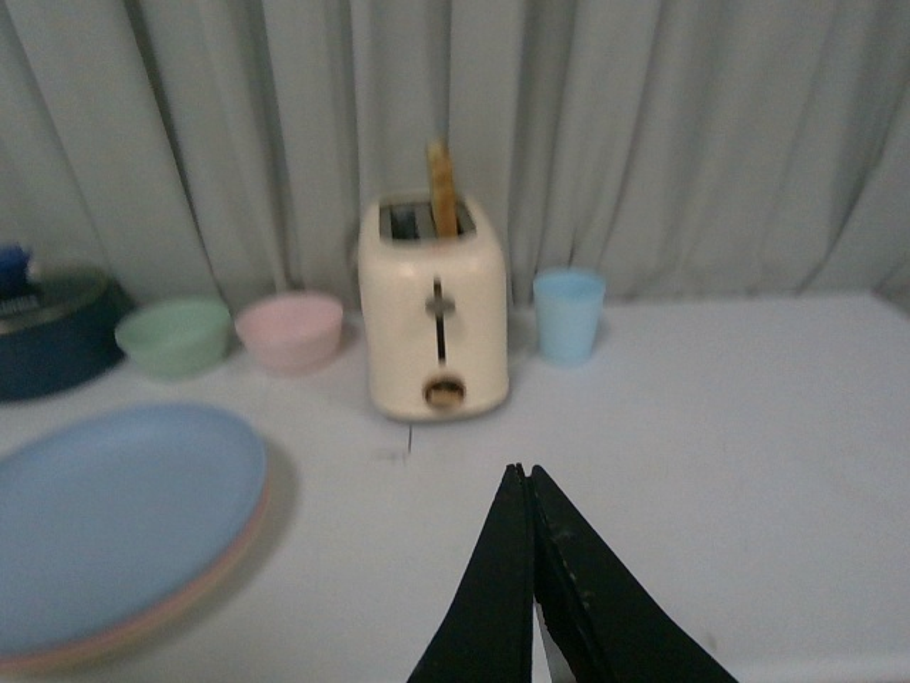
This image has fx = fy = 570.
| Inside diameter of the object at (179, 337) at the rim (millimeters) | 111 |
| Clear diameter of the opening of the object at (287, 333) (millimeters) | 115 |
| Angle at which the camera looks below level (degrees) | 29 |
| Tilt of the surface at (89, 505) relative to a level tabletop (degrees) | 2 |
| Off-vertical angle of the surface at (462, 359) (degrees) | 3 |
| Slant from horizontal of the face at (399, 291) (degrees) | 83 |
